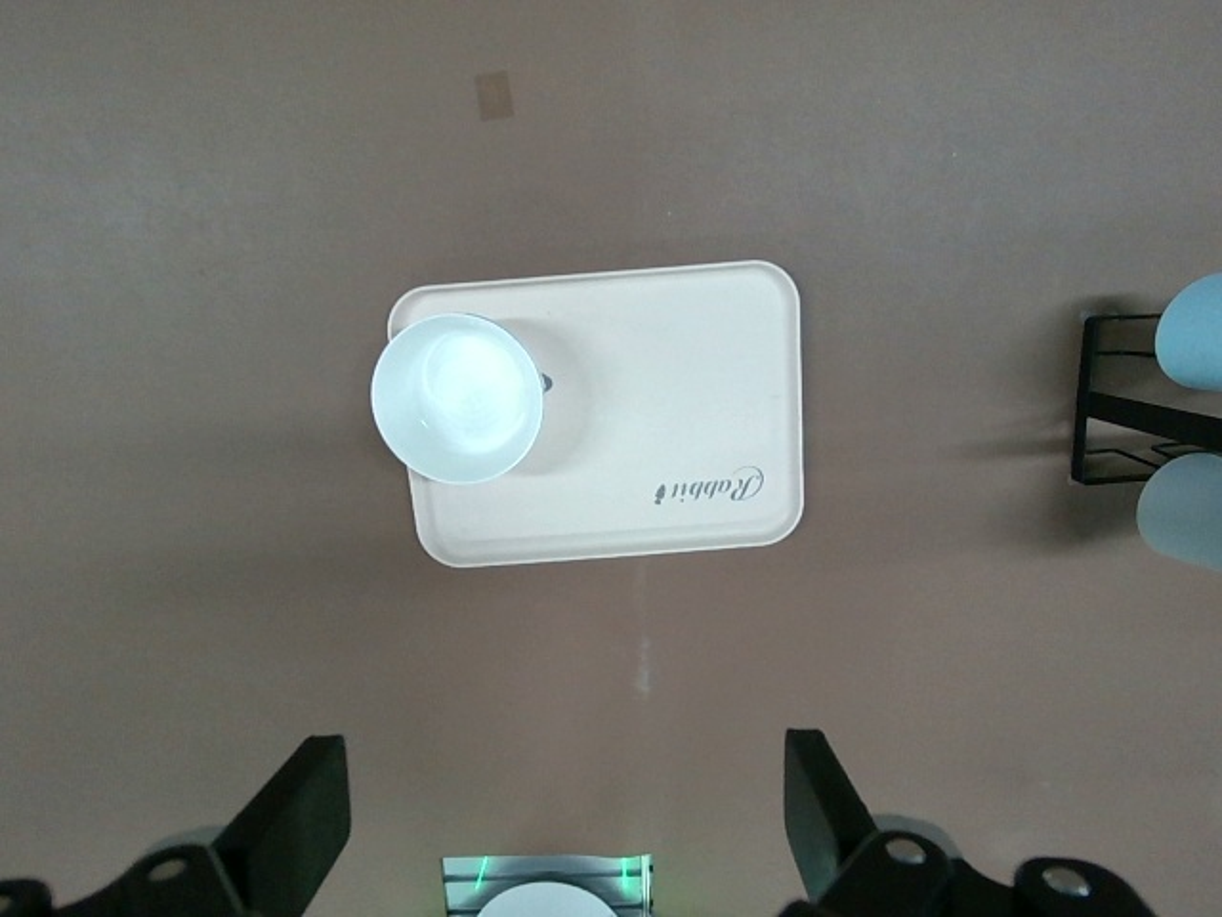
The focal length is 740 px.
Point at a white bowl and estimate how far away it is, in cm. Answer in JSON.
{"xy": [455, 396], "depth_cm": 55.3}
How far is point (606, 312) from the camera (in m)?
0.555
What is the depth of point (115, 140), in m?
0.526
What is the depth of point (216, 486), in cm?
58.7
